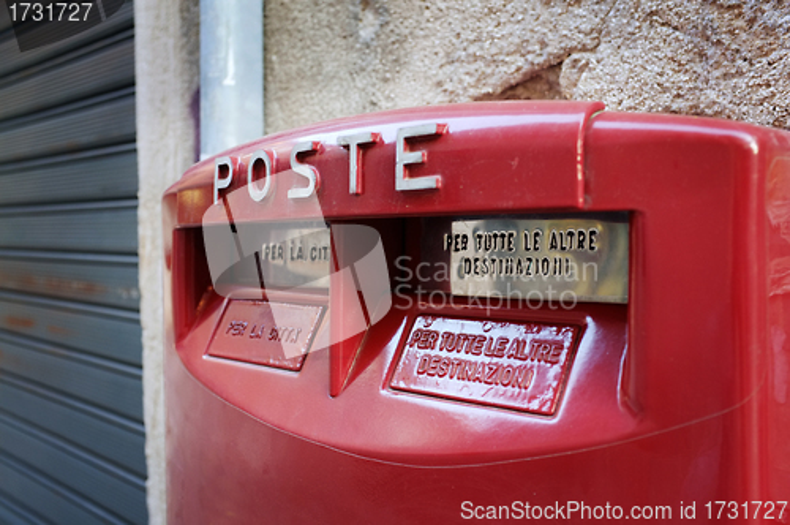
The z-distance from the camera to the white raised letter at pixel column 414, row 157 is 62.0 centimeters.
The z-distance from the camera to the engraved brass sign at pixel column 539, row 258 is 65.9 centimeters.
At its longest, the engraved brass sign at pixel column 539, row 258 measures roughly 14.3 centimeters.
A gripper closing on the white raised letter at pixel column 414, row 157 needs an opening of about 3.7 centimeters.
